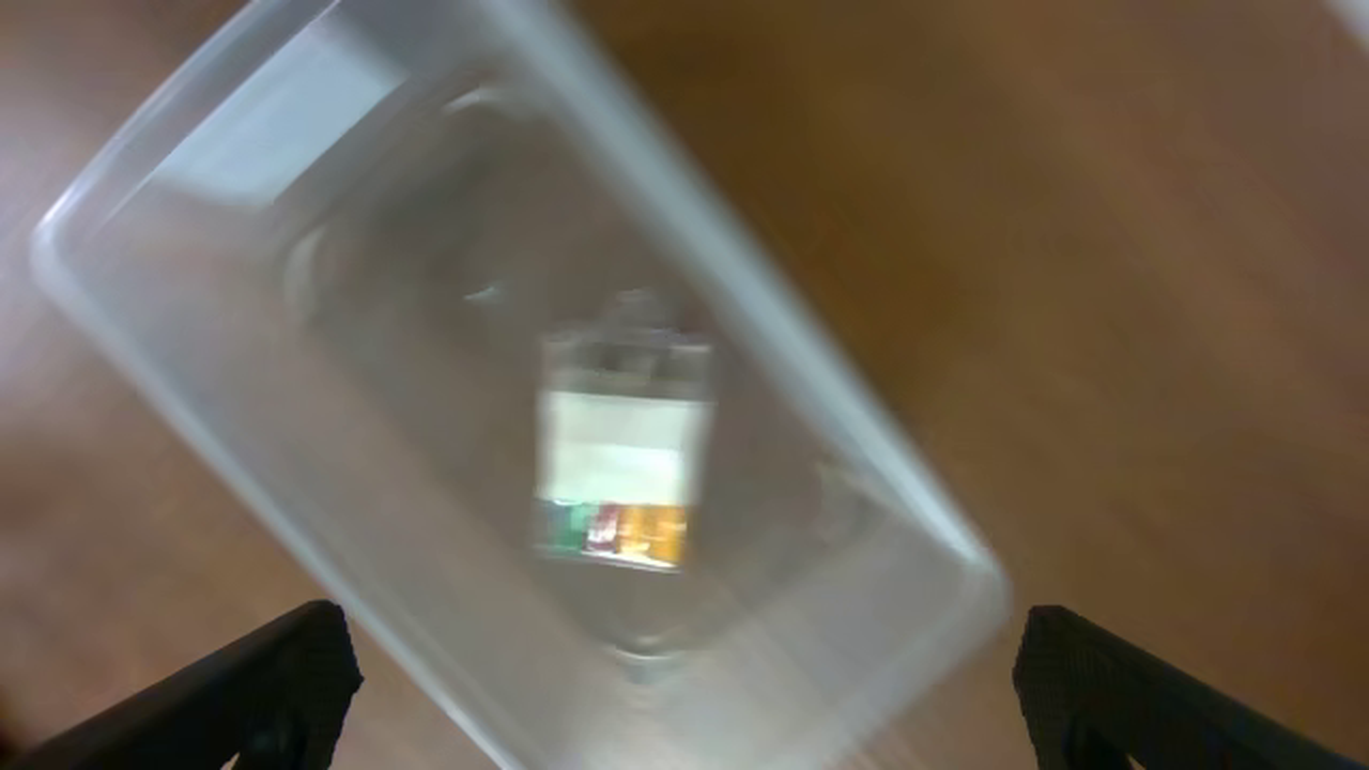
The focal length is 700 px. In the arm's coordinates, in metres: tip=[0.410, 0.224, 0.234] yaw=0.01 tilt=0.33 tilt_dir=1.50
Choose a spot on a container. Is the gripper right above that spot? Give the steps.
Container: at (396, 191)
Where the gripper would land: (667, 418)
Error right in the picture ≈ -0.128 m
Error up in the picture ≈ 0.102 m
Picture right, in the arm's axes = (cos(yaw), sin(yaw)) = (cos(0.01), sin(0.01)) = (1.000, 0.010)
Picture up, in the arm's axes = (-sin(yaw), cos(yaw)) = (-0.010, 1.000)
Move = error right × picture right + error up × picture up = -0.128 × (1.000, 0.010) + 0.102 × (-0.010, 1.000) = (-0.129, 0.101) m
Goal = tip + move = (0.410, 0.224) + (-0.129, 0.101) = (0.281, 0.325) m
Distance to move = √((-0.129)² + 0.101²) = 0.164 m
Lined up (within 0.02 m)? 0.164 ≥ 0.02, so no
